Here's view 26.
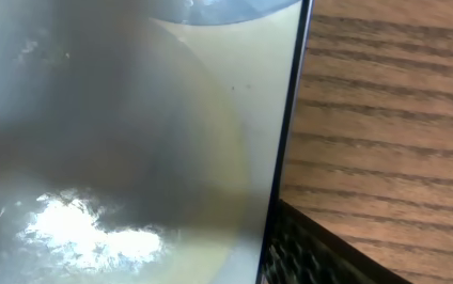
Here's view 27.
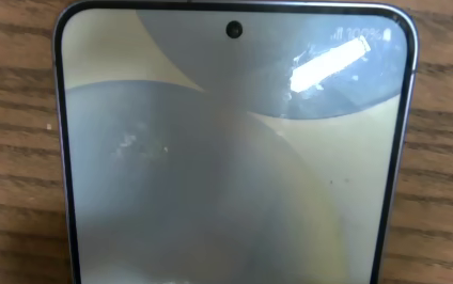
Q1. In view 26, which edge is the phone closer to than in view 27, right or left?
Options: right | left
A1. left

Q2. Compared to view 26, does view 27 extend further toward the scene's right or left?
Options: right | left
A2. left

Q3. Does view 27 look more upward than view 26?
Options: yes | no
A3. yes

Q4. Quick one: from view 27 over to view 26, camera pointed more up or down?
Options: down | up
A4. down

